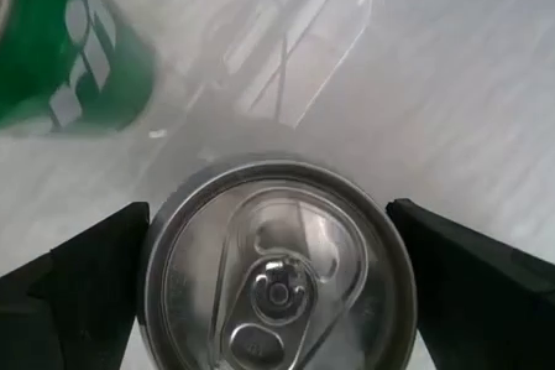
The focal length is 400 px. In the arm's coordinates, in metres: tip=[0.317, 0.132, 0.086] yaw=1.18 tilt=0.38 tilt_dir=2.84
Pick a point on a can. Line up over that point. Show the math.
Can: at (277, 283)
Spot straight below the gripper: (271, 216)
Offset right in the image ≈ 0.000 m
Offset up in the image ≈ -0.011 m
Image right, in the arm's axes = (cos(yaw), sin(yaw)) = (cos(1.18), sin(1.18)) = (0.381, 0.925)
Image up, in the arm's axes = (-sin(yaw), cos(yaw)) = (-0.925, 0.381)
Move = offset right × image right + offset up × image up = 0.000 × (0.381, 0.925) + (-0.011) × (-0.925, 0.381) = (0.010, -0.004) m
Target = tip + move = (0.317, 0.132) + (0.010, -0.004) = (0.327, 0.128) m
Distance to move = √(0.010² + (-0.004)²) = 0.011 m
Already lined up (within 0.02 m)? 0.011 < 0.02, so yes
